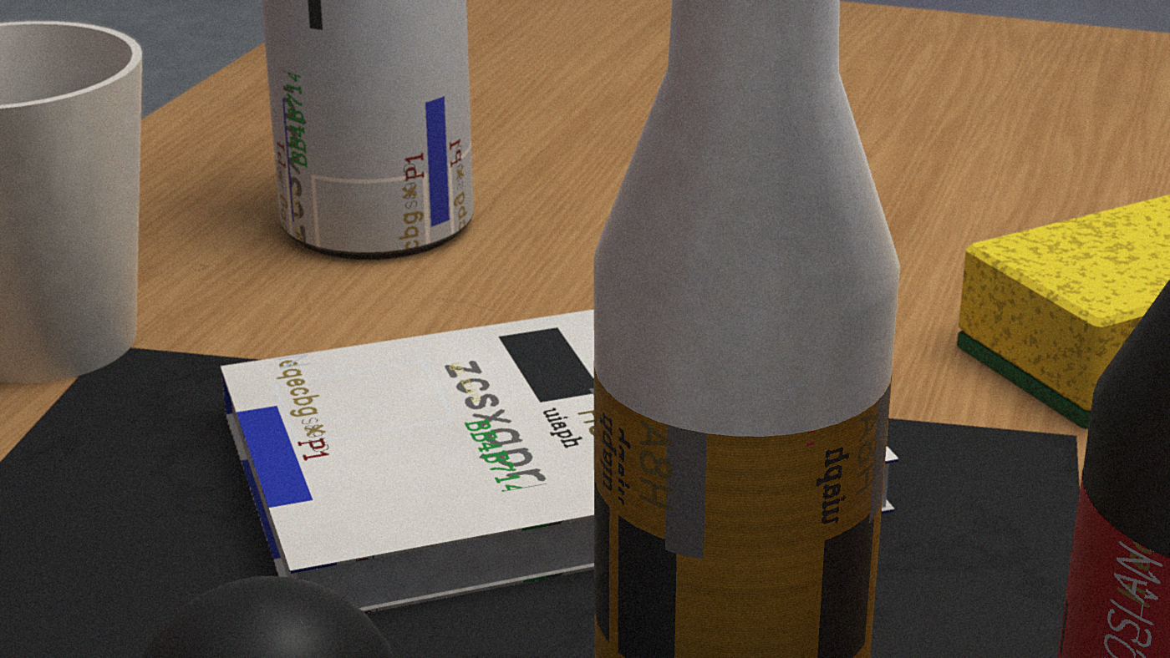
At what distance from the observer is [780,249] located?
34.5 centimetres

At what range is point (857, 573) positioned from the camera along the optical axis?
0.38m

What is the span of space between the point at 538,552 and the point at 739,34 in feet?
0.70

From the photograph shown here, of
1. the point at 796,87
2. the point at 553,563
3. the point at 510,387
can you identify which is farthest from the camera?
the point at 510,387

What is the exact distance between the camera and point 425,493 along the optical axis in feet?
1.71

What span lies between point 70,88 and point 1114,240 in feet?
1.15

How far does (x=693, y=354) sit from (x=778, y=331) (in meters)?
0.02

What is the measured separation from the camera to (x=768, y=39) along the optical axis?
13.24 inches

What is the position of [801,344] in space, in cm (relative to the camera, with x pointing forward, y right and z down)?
(34.9, 4.0, 0.3)

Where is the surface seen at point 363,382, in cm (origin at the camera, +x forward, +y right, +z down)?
(58.0, -6.8, 1.6)

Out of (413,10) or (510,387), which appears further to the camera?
(413,10)

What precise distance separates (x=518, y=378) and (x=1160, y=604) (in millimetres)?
271

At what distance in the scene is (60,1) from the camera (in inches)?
127.75

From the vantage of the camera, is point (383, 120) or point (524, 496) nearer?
point (524, 496)

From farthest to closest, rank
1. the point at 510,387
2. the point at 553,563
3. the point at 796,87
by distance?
the point at 510,387 → the point at 553,563 → the point at 796,87

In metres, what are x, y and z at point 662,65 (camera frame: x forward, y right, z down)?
(0.895, 0.036, -0.124)

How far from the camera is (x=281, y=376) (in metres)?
0.58

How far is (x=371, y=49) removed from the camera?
0.66 metres

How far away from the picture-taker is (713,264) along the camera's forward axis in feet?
1.14

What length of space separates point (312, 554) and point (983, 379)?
23.9 cm

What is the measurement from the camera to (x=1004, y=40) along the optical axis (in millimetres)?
925

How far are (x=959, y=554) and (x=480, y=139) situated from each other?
0.35m

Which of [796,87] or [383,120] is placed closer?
[796,87]
